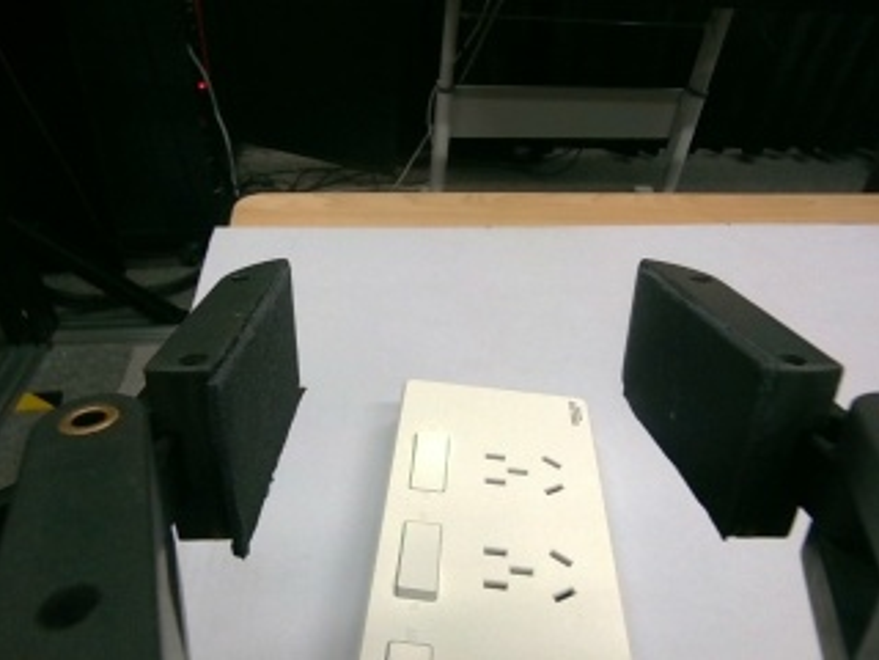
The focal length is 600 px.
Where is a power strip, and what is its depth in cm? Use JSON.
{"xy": [493, 584], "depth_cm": 19.9}
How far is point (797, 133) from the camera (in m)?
2.289
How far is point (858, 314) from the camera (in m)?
0.391
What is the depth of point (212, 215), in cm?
142.9
